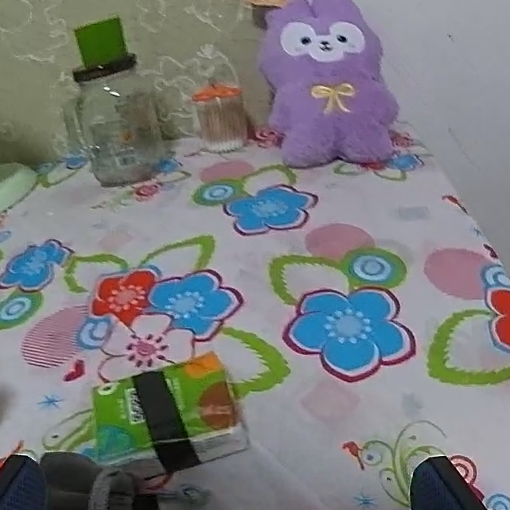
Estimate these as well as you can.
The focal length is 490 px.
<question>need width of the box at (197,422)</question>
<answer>Roughly 71 mm.</answer>
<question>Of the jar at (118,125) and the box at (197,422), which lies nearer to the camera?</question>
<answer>The box.</answer>
